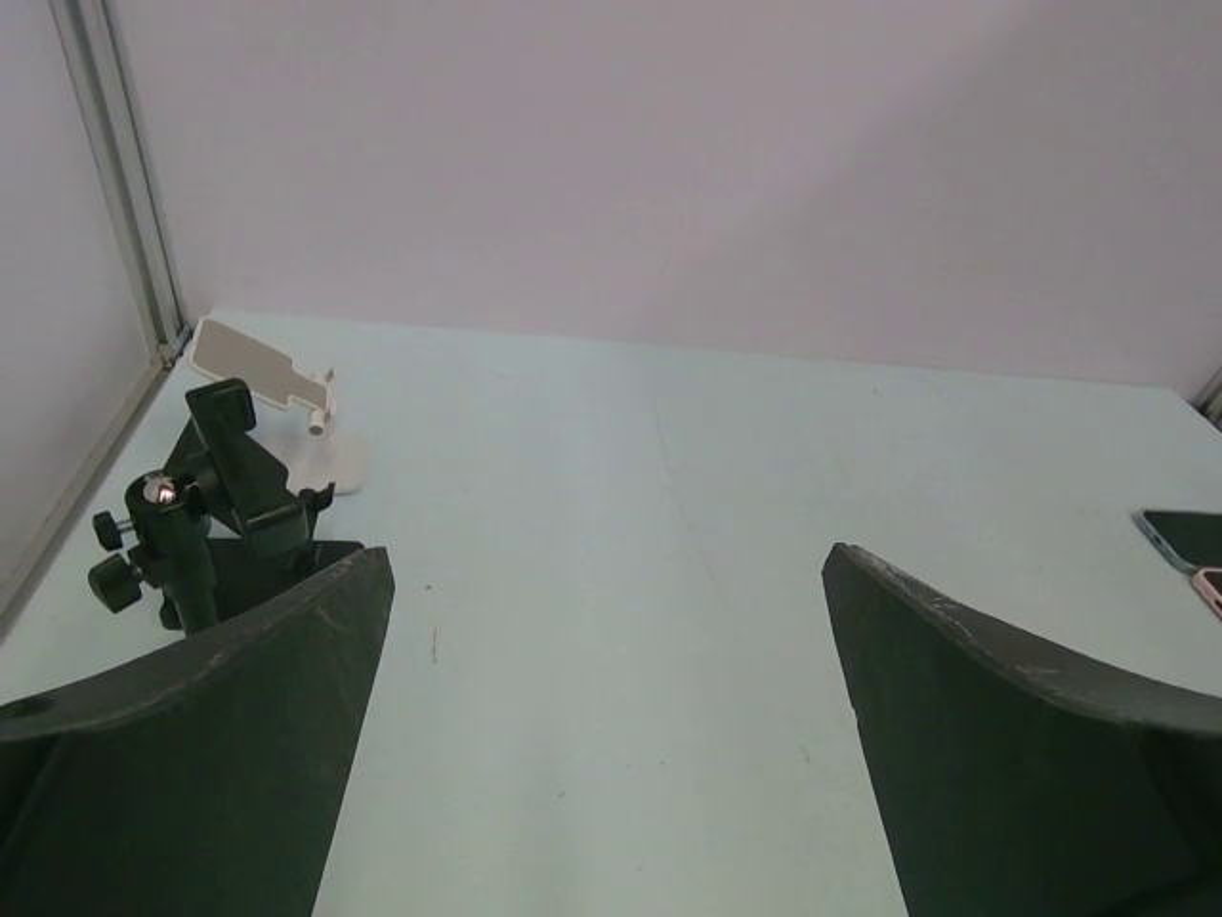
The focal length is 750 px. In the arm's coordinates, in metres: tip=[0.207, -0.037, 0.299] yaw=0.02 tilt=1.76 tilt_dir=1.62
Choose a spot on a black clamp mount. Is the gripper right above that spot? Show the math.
Black clamp mount: pixel (201, 507)
Going straight down, the gripper lands: below the image
Gap right in the image ≈ -0.162 m
Gap up in the image ≈ 0.133 m
Image right, in the arm's axes = (cos(yaw), sin(yaw)) = (cos(0.02), sin(0.02)) = (1.000, 0.020)
Image up, in the arm's axes = (-sin(yaw), cos(yaw)) = (-0.020, 1.000)
Move = gap right × image right + gap up × image up = -0.162 × (1.000, 0.020) + 0.133 × (-0.020, 1.000) = (-0.165, 0.130) m
Goal = tip + move = (0.207, -0.037) + (-0.165, 0.130) = (0.042, 0.093) m
Length of the move = √((-0.165)² + 0.130²) = 0.210 m
Lined up (within 0.02 m)? 0.210 ≥ 0.02, so no
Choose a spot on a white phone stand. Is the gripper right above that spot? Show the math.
White phone stand: pixel (287, 392)
Going straight down, the gripper lands: below the image
Gap right in the image ≈ -0.200 m
Gap up in the image ≈ 0.323 m
Image right, in the arm's axes = (cos(yaw), sin(yaw)) = (cos(0.02), sin(0.02)) = (1.000, 0.020)
Image up, in the arm's axes = (-sin(yaw), cos(yaw)) = (-0.020, 1.000)
Move = gap right × image right + gap up × image up = -0.200 × (1.000, 0.020) + 0.323 × (-0.020, 1.000) = (-0.206, 0.319) m
Goal = tip + move = (0.207, -0.037) + (-0.206, 0.319) = (0.001, 0.282) m
Length of the move = √((-0.206)² + 0.319²) = 0.380 m
Lined up (within 0.02 m)? 0.380 ≥ 0.02, so no
